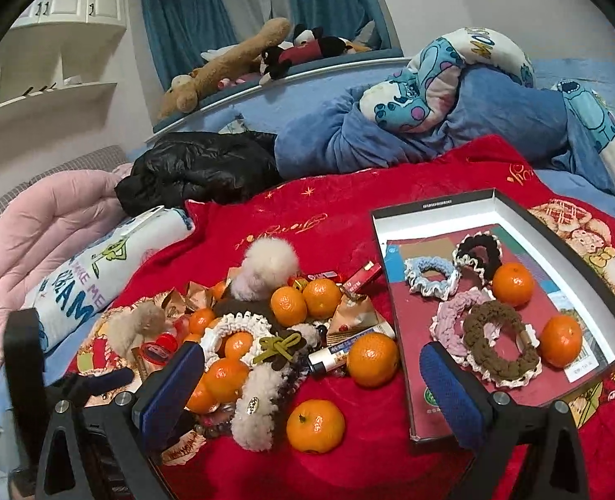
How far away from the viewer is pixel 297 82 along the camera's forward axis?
3.539 ft

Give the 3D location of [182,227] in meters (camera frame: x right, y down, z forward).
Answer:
(-0.294, -0.058, 0.554)

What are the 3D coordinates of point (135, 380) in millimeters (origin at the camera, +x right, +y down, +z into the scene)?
(-209, 152, 228)

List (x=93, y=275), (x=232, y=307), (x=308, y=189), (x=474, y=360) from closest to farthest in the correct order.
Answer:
(x=474, y=360) < (x=232, y=307) < (x=93, y=275) < (x=308, y=189)

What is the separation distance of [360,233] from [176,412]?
359mm

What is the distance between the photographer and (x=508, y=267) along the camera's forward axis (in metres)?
0.18

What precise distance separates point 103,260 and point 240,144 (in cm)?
61.7

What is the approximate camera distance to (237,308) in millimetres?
263

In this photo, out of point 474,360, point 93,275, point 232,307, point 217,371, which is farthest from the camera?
point 93,275

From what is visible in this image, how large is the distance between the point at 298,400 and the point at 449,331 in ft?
0.42

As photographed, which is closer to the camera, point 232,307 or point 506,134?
point 232,307

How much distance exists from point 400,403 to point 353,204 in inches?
15.98

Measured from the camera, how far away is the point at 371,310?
0.679ft

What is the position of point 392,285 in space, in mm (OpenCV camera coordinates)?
(89, 36, 258)

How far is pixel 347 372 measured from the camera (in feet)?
0.62

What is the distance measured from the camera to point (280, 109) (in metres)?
1.16

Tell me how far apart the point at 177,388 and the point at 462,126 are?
723mm

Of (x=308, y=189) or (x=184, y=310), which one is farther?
(x=308, y=189)

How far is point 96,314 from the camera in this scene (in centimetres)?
40.9

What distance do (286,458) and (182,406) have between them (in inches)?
4.18

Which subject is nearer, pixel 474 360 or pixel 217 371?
pixel 474 360

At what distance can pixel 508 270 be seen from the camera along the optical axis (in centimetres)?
17.7

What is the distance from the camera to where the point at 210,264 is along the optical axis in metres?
0.46
